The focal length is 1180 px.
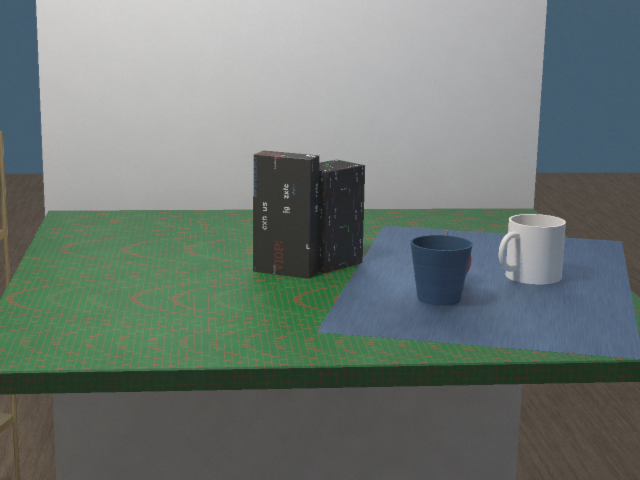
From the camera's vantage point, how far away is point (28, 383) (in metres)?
1.420

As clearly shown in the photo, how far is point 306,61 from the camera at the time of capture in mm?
2232

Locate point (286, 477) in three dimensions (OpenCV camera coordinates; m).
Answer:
(-0.069, 0.492, 2.445)

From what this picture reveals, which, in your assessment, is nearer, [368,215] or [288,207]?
[288,207]

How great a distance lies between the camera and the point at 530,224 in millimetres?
1870

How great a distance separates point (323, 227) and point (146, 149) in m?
0.556

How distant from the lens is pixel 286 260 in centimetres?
182.2

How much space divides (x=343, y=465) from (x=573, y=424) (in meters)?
0.936

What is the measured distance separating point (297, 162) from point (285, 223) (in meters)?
0.098

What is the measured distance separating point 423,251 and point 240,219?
589mm

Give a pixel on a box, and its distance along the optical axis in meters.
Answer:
[340,215], 1.846 meters

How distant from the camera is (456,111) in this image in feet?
7.495

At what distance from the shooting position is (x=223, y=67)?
2220mm

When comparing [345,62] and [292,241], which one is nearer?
[292,241]

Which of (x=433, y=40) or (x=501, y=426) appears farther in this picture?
(x=501, y=426)

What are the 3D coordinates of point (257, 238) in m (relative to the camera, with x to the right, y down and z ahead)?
(-0.097, -0.002, 1.831)

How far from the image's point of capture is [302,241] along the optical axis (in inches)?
71.03

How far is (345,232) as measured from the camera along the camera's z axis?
6.109ft
